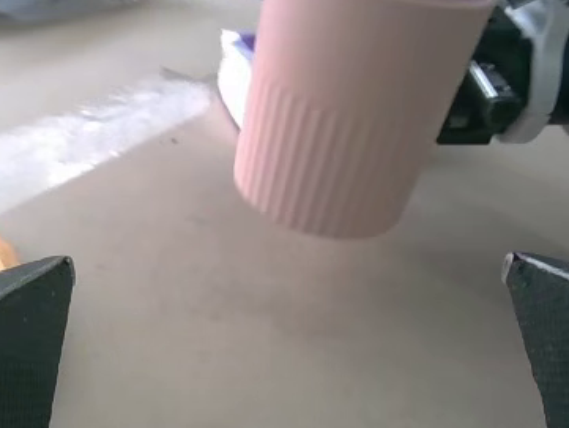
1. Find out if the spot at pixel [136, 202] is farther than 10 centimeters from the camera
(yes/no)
Yes.
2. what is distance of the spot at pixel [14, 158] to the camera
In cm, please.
I'd say 31.2 centimeters.
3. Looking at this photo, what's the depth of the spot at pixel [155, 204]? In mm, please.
Depth: 302 millimeters.
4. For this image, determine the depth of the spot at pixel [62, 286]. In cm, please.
About 9.3 centimeters from the camera.
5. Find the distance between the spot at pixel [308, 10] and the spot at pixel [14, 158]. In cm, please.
Straight line: 18.2 centimeters.
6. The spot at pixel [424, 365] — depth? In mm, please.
Estimated at 241 millimeters.
